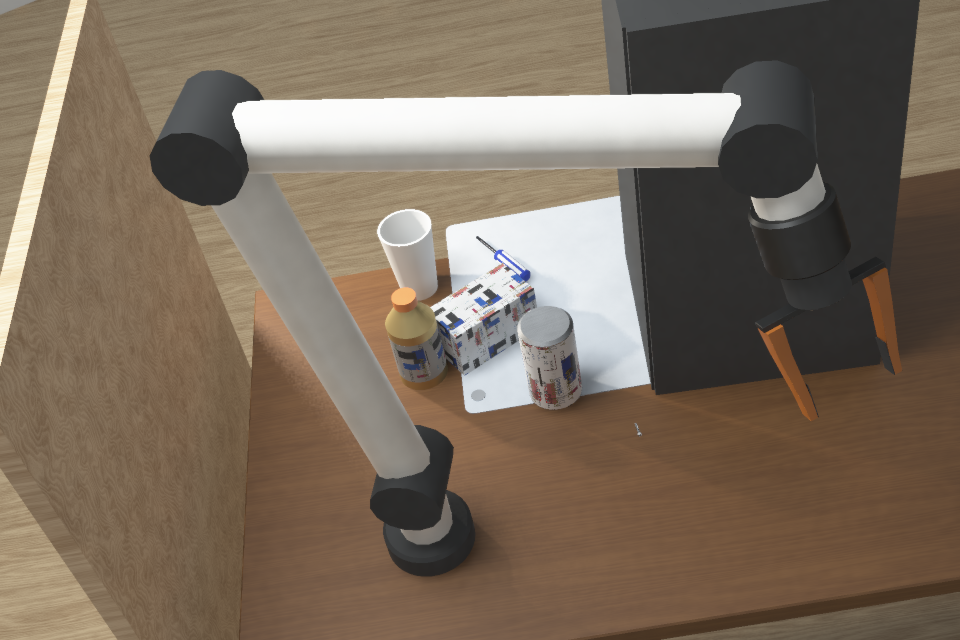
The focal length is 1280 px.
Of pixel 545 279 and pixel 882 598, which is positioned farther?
pixel 545 279

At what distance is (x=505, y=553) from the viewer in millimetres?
1428

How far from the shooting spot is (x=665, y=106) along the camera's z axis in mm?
1022

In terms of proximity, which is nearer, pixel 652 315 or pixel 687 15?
pixel 687 15

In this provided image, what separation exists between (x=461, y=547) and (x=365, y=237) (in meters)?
1.760

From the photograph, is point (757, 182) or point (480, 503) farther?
point (480, 503)

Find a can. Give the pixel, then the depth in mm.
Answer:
(550,357), 1488 mm

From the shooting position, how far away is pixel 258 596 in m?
1.438

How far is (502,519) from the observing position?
4.793 feet

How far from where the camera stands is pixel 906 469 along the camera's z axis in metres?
1.426

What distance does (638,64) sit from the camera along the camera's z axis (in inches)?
47.66

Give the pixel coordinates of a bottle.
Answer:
(415, 341)

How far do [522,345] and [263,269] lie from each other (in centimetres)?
44.9

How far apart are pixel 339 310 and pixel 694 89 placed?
40.3cm

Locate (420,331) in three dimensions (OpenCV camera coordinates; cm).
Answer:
(-7.2, 1.4, 155.0)

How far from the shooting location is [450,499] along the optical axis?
1.448 m

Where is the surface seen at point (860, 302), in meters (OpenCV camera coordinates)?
(0.434, -0.020, 1.456)

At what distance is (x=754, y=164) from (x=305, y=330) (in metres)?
0.432

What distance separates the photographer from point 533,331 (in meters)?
1.488
